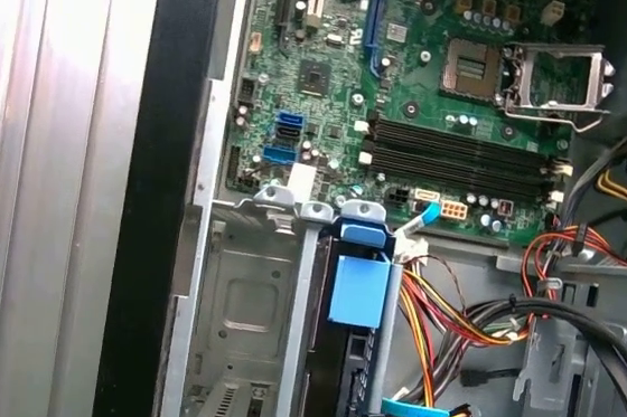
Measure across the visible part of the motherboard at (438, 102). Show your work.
True size ≈ 24.2 cm
Endpoints: (242, 70), (573, 125)
Size in pixels = √((573 − 242)² + (125 − 70)²) = 336 px
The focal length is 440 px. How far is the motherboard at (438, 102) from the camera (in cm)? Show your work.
Depth = focal length × true size ÷ size in pixels = 440 × 24.2 ÷ 336 = 31.7 cm
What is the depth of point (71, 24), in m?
0.300
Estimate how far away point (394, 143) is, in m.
0.307
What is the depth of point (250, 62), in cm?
29.8
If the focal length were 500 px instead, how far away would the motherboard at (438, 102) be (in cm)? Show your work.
Depth = focal length × true size ÷ size in pixels = 500 × 24.2 ÷ 336 = 36.0 cm
